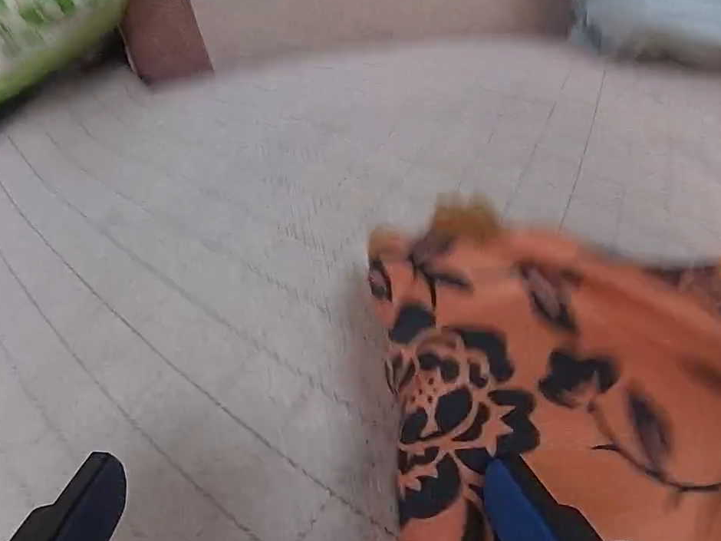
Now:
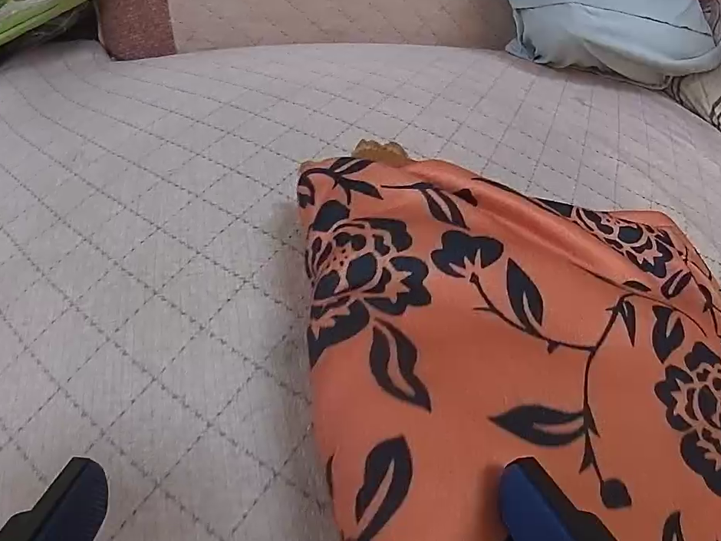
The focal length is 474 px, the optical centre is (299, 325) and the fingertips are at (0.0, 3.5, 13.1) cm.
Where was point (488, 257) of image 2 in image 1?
[607, 378]
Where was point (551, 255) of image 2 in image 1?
[672, 353]
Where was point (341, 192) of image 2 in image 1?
[424, 289]
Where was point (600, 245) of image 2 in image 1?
[716, 318]
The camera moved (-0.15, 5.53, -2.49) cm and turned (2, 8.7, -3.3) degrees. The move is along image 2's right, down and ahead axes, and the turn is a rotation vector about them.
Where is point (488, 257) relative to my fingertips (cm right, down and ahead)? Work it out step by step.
In image 1: (607, 378)
Lens distortion: too large to triangulate
Estimated depth ≈ 17.1 cm
Right of the camera ≈ 7.3 cm
Down from the camera ≈ -2.6 cm
From the fingertips = (right, down, depth) - fingertips = (7.3, -2.6, 17.1) - (0.0, 3.5, 13.1) = (7.3, -6.1, 4.0) cm
Between the fingers? no
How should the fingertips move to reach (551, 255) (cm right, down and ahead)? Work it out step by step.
In image 1: (672, 353)
Lens distortion: too large to triangulate
Estimated depth ≈ 18.1 cm
Right of the camera ≈ 10.8 cm
Down from the camera ≈ -3.0 cm
From the fingertips = (right, down, depth) - fingertips = (10.8, -3.0, 18.1) - (0.0, 3.5, 13.1) = (10.8, -6.5, 5.0) cm
Between the fingers? no
